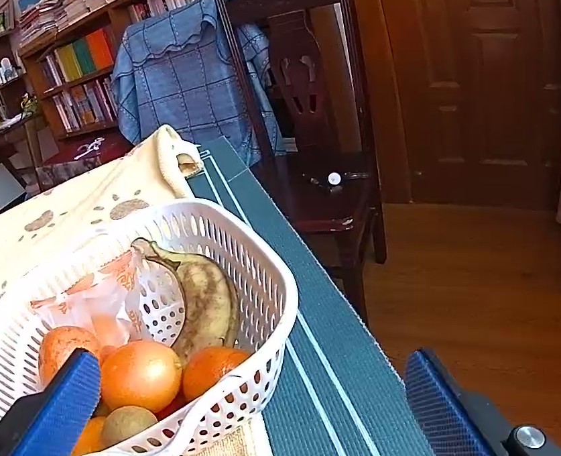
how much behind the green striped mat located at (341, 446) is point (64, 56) 161.1 centimetres
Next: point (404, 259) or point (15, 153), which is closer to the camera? Point (404, 259)
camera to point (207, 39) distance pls 117.7 centimetres
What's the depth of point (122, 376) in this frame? 16.9 centimetres
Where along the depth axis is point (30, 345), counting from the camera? 22.0 centimetres
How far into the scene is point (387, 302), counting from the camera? 121.3 centimetres
